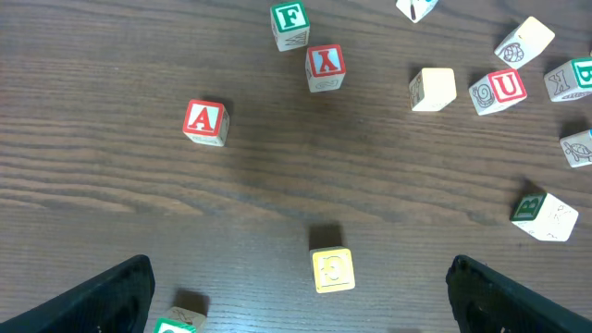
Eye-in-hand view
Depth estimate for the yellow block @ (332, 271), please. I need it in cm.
Somewhere near 23.0 centimeters.

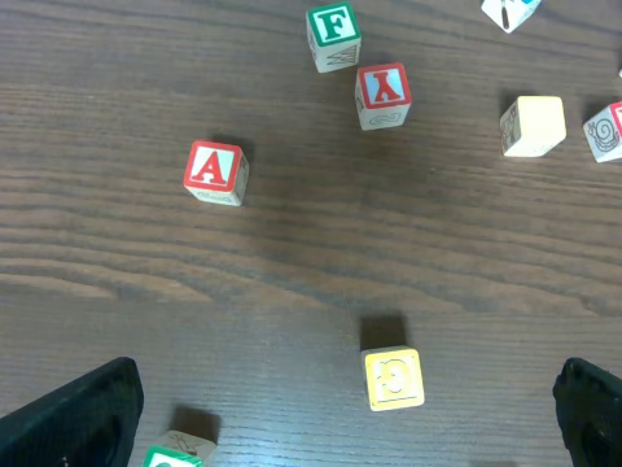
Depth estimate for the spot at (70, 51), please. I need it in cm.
Somewhere near 30.9 centimeters.

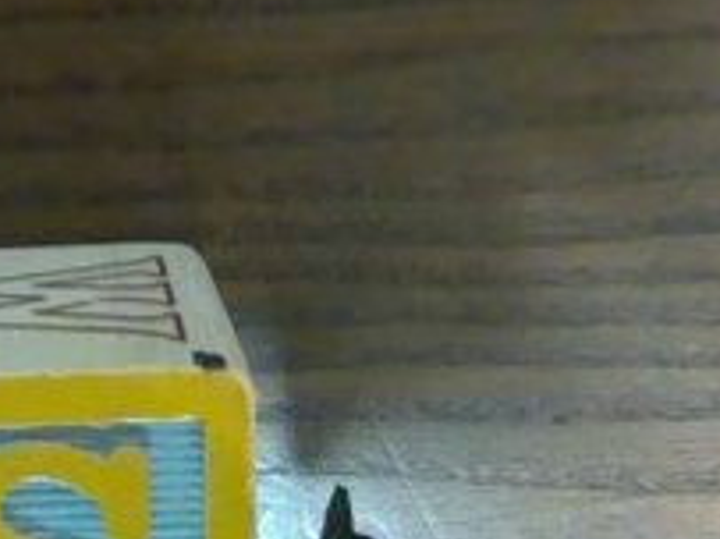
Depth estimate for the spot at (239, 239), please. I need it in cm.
Somewhere near 10.4 centimeters.

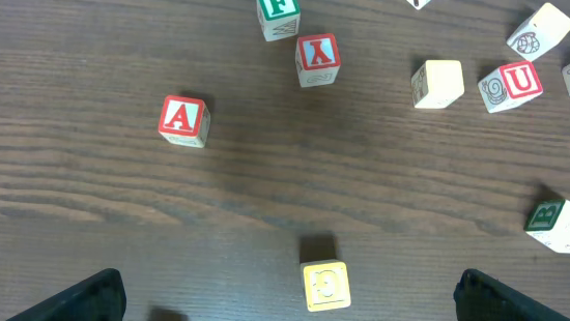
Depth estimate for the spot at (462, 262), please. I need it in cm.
Somewhere near 26.5 centimeters.

